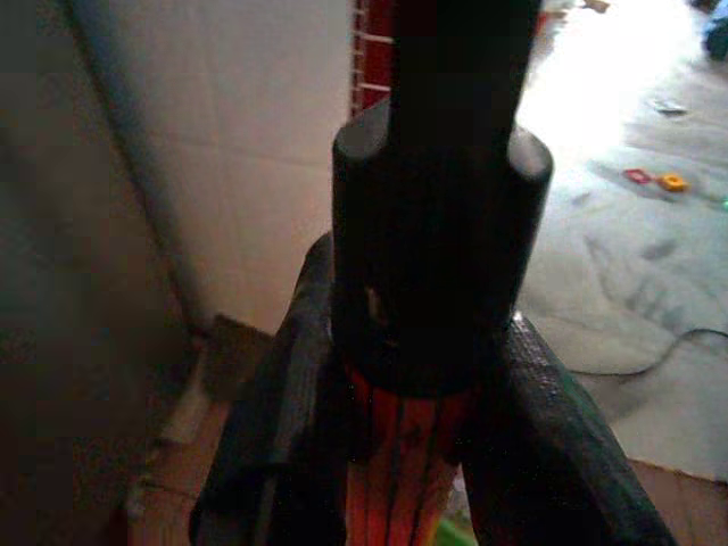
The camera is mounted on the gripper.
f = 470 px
Along the camera's viewing axis, pixel 246,216 is 682mm out.
Pixel 314,348 appears at a camera distance of 67mm.
The estimated distance from pixel 87,75 to pixel 145,117 is 140mm.
Relative to the camera, pixel 107,69 sits at a depth of 560mm.
The camera is separated from pixel 87,75 by 458mm.
